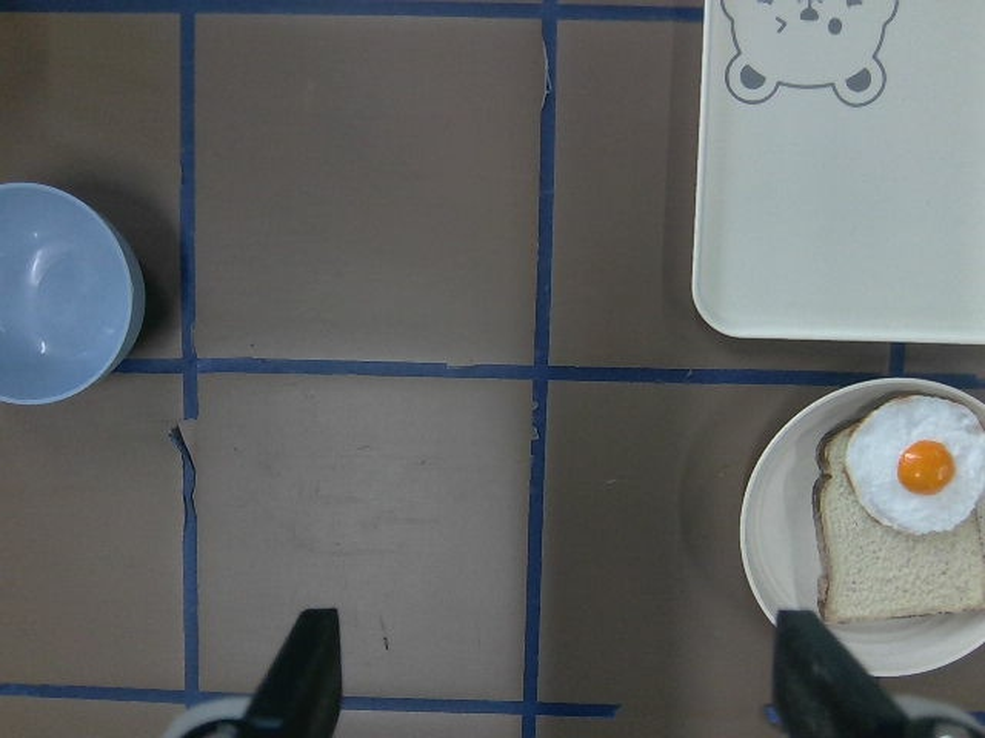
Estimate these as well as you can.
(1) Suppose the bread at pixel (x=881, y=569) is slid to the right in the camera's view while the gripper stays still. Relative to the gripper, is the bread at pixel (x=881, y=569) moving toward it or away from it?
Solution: away from it
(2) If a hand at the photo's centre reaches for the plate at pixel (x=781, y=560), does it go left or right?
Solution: right
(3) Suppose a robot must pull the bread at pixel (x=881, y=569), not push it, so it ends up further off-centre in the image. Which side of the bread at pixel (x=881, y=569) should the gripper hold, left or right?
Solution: right
